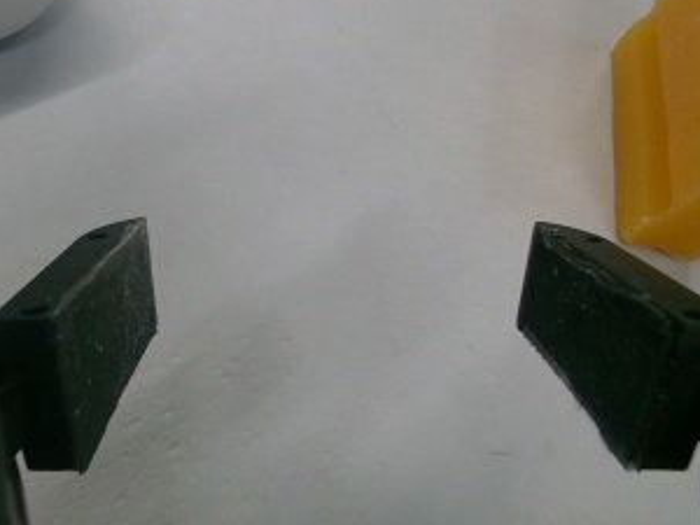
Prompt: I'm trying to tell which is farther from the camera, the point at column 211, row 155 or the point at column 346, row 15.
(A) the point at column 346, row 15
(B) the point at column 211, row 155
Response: A

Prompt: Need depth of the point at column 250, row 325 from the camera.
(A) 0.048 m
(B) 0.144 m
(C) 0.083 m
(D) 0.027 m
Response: B

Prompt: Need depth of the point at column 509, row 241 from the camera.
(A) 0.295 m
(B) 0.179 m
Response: B

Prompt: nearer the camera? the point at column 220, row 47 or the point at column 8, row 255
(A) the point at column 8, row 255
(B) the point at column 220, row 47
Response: A

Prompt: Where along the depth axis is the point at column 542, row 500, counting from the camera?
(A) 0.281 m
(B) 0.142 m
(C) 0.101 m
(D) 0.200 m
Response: B

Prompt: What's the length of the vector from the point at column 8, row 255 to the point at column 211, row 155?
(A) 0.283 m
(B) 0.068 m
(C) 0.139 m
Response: B

